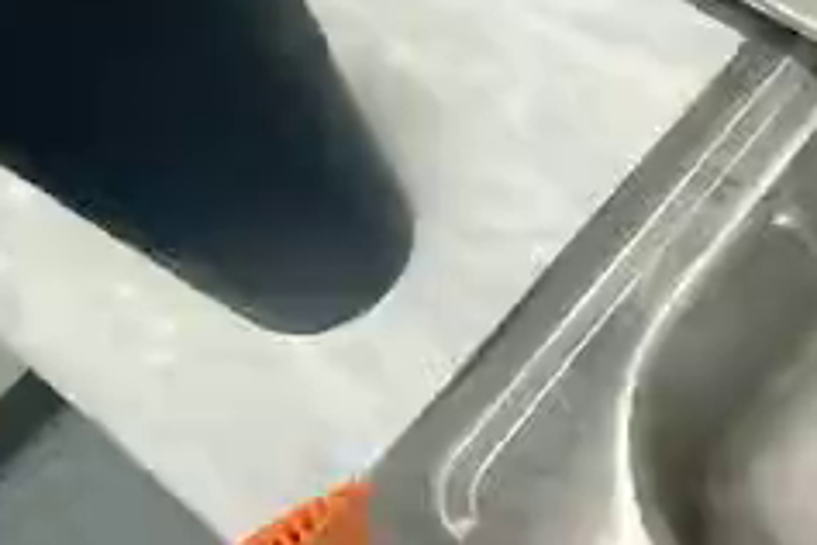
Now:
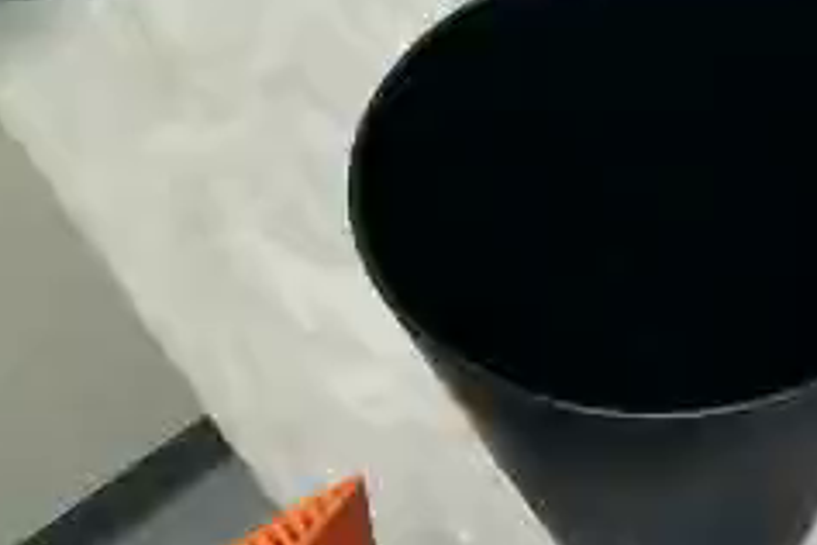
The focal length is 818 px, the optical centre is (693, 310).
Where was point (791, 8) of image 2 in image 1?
out of view
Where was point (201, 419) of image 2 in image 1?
hidden
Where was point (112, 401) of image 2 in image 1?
out of view
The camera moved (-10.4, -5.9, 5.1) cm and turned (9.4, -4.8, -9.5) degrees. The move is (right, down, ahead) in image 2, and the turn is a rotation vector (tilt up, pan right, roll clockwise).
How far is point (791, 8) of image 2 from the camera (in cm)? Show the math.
Same point in image 1: out of view, so can't triangulate
Depth by eye ≈ 13.9 cm
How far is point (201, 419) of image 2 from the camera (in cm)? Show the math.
Same point in image 1: hidden, so can't triangulate
Depth by eye ≈ 106.5 cm
